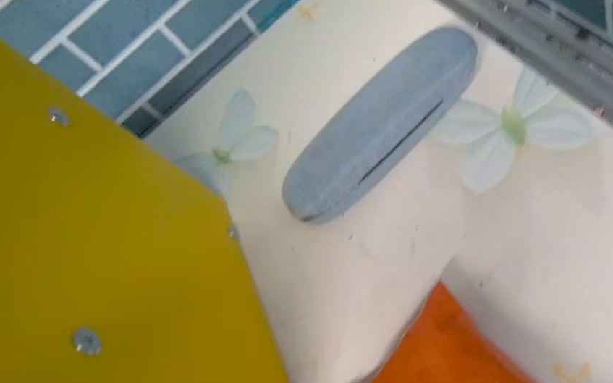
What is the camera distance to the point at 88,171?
10.45 inches

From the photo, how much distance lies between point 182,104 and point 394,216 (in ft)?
0.953

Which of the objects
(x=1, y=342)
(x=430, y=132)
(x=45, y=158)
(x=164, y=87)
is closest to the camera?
(x=1, y=342)

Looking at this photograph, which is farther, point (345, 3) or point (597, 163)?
point (345, 3)

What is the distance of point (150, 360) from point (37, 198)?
0.075 metres

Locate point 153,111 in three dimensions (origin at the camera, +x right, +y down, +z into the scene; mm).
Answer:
(-141, -71, 527)

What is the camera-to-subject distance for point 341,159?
31.3cm

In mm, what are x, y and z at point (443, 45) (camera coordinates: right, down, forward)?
(91, -90, 314)

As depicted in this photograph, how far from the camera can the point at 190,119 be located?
473 mm

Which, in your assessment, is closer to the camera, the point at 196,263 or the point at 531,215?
the point at 531,215

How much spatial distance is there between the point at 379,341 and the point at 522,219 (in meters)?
0.107

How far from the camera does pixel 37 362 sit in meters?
0.174

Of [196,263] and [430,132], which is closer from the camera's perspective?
[196,263]

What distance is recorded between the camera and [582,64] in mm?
316

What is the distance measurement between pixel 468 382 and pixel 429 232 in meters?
0.105

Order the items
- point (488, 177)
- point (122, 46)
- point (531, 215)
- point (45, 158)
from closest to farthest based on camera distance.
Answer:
point (45, 158) < point (531, 215) < point (488, 177) < point (122, 46)

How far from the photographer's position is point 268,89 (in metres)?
0.437

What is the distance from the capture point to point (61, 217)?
0.227 meters

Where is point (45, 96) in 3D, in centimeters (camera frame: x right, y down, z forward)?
(-12.3, -4.3, 27.8)

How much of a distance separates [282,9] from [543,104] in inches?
11.72

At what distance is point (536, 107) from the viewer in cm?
29.6

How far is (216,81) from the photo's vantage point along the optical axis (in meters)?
0.479

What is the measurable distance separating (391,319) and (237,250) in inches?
4.93
